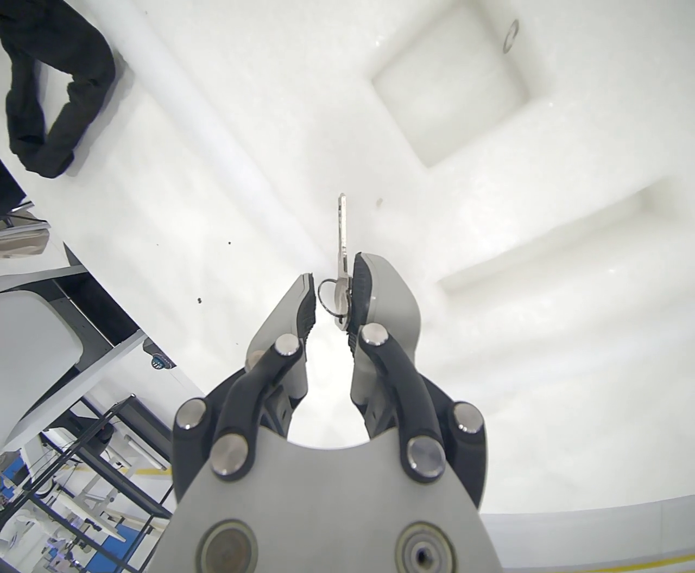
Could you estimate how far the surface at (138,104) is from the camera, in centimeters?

16.7 cm

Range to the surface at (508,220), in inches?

4.1 in

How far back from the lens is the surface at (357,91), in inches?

3.9 in

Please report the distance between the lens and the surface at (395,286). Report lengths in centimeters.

9.1 cm

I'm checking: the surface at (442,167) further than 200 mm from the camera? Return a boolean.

false

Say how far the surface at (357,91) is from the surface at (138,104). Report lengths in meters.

0.163 m

